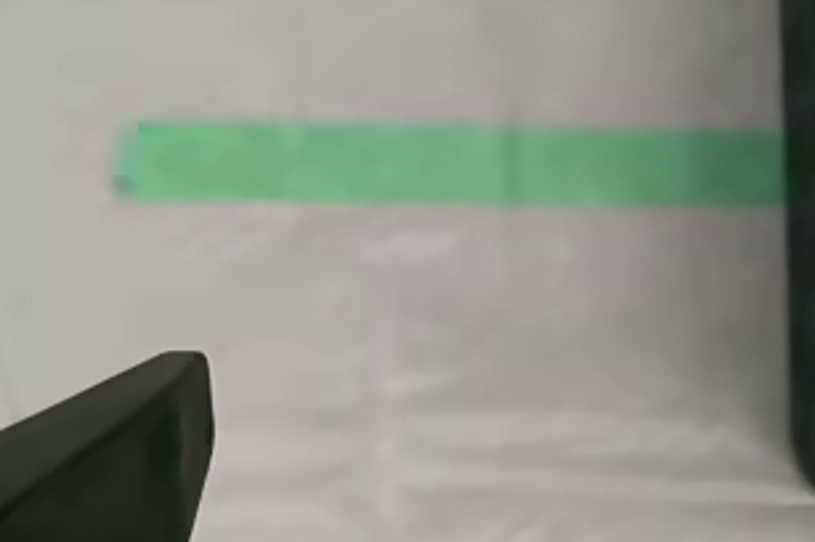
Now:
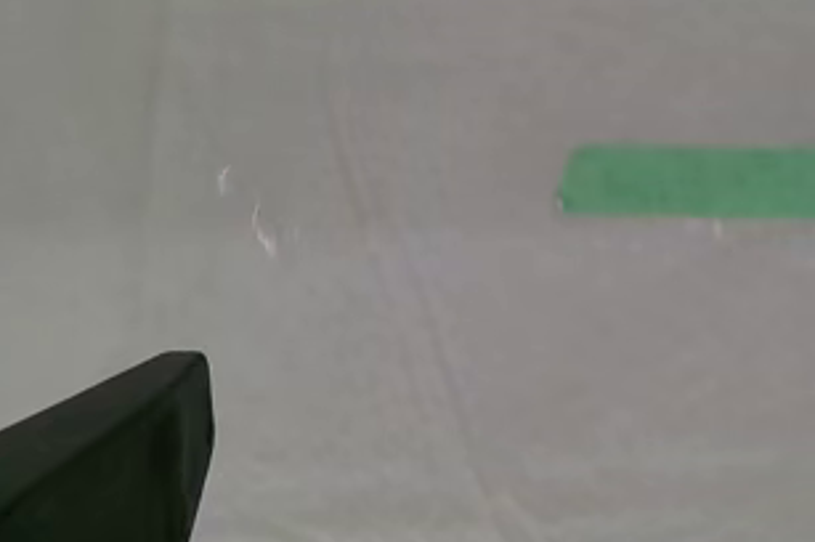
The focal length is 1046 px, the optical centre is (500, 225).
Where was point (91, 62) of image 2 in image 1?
out of view
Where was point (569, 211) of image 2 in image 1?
[125, 193]
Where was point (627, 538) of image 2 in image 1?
hidden
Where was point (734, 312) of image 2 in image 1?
[300, 300]
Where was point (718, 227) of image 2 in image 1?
[285, 209]
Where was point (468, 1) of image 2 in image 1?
out of view
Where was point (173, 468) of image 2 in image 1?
on the gripper
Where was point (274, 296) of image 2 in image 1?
out of view
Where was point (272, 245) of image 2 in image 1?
out of view
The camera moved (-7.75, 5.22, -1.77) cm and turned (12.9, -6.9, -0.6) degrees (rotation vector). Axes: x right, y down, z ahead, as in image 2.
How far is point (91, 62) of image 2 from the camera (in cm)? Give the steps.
Match in image 1: out of view, so can't triangulate
Estimated depth ≈ 29.0 cm
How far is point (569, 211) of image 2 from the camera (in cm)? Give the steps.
Match in image 1: (125, 193)
Lens distortion: small
With the camera's turn undone = (125, 193) rotated by (-12.9, 6.9, 0.6) degrees = (256, 425)
Shift in x = 256 - 569 = -313 px
Pixels from centre = 256 - 500 = -244 px
Depth = (focal length × move right - pixels from centre × move ahead) / shift = (1046 × (-7.75) - (-244) × (-1.77)) / (-313) = (-8106.5 - 431.88) / (-313) = -8538.38 / (-313) = 27.3 cm
